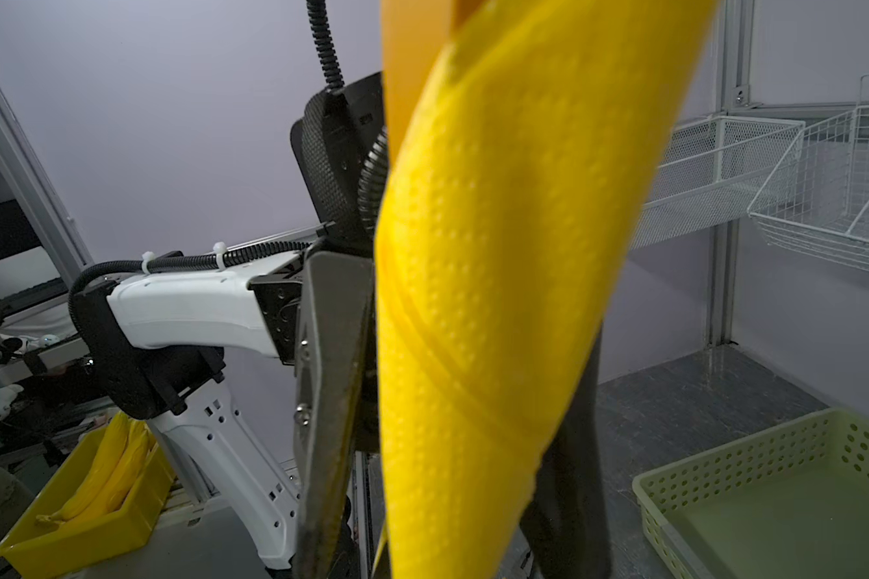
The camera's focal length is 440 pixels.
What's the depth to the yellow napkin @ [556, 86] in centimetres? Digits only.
4.6
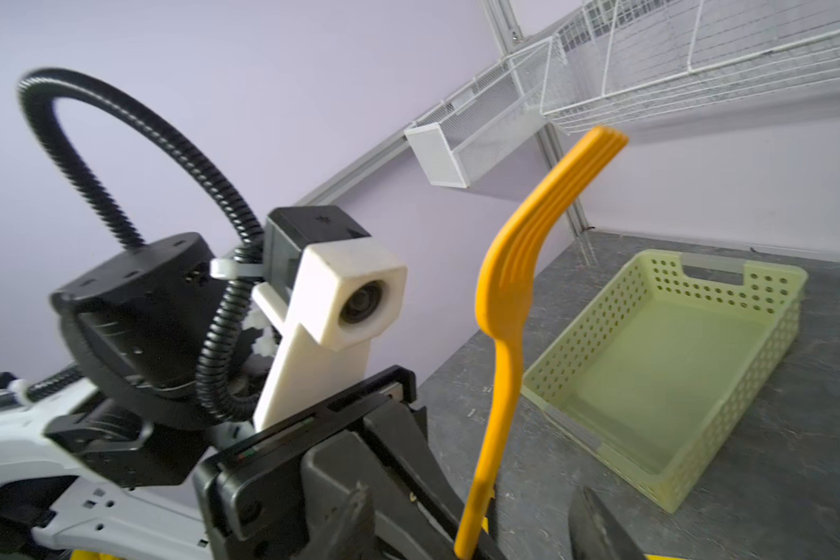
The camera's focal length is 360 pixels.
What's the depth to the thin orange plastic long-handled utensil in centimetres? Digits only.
7.8
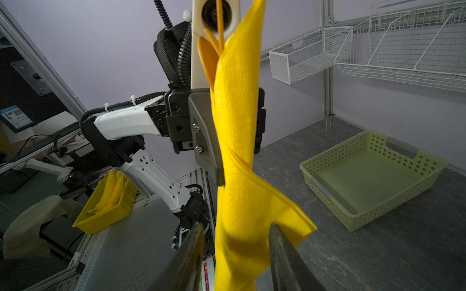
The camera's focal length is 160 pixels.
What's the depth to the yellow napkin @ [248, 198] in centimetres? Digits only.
8.9
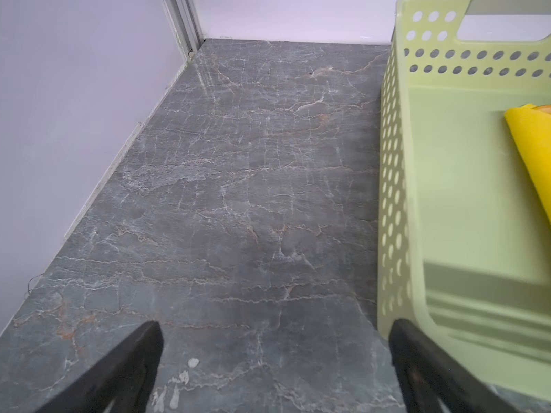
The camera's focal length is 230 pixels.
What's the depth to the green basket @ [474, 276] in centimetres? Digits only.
17.1
